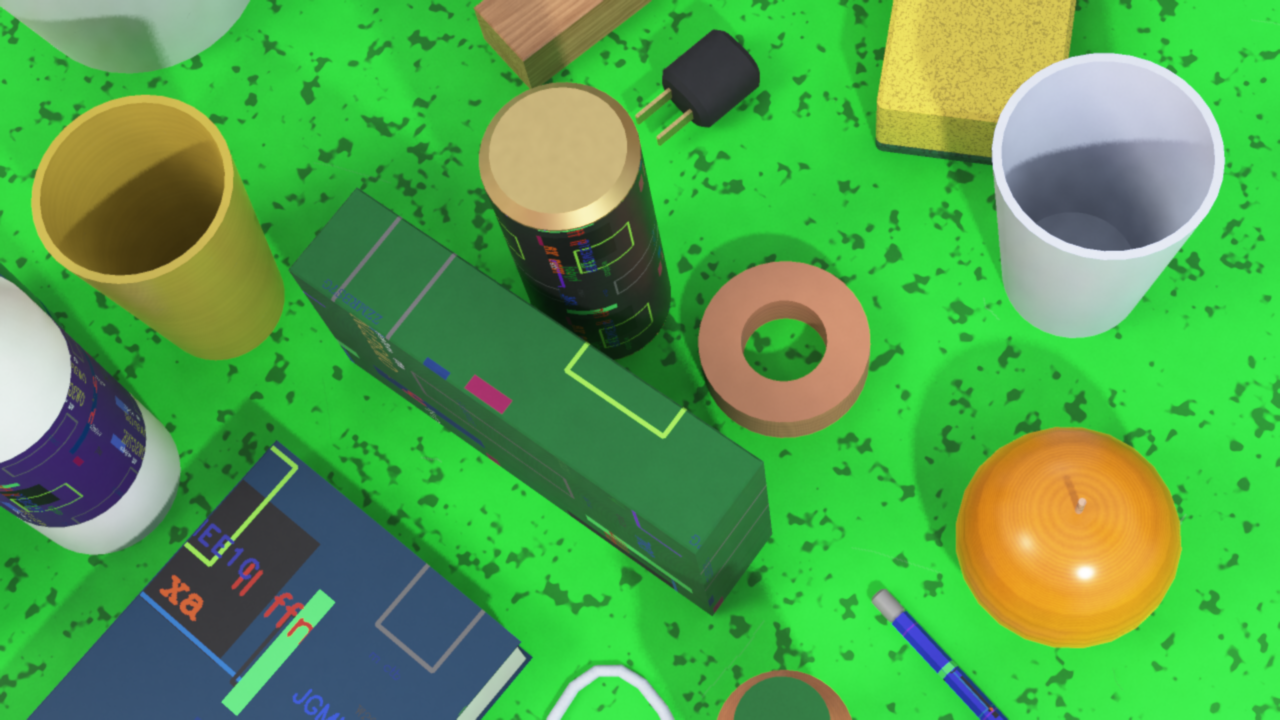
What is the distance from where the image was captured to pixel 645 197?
25.84 inches

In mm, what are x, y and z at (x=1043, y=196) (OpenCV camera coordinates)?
(151, -61, 735)

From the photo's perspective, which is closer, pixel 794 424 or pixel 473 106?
pixel 794 424

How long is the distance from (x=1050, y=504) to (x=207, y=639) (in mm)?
298

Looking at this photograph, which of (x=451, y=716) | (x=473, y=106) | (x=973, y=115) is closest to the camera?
(x=451, y=716)

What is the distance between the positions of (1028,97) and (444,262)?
0.205 m

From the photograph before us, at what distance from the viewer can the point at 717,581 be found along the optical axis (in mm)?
684

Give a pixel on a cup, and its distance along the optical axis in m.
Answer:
(1099, 187), 0.731 m

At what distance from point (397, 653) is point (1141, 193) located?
1.033 feet

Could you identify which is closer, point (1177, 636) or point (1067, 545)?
point (1067, 545)

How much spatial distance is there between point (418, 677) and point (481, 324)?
128 mm

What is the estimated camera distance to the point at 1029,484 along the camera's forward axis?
2.140ft

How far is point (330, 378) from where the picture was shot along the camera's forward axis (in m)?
0.760

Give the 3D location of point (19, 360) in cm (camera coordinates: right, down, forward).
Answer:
(-19.3, 0.0, 61.3)

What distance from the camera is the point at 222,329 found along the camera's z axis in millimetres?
733

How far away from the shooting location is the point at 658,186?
775mm

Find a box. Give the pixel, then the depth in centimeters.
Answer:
[539, 400], 64.9 centimeters

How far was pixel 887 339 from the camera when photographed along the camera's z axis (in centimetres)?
74.4

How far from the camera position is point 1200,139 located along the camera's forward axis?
0.658 meters
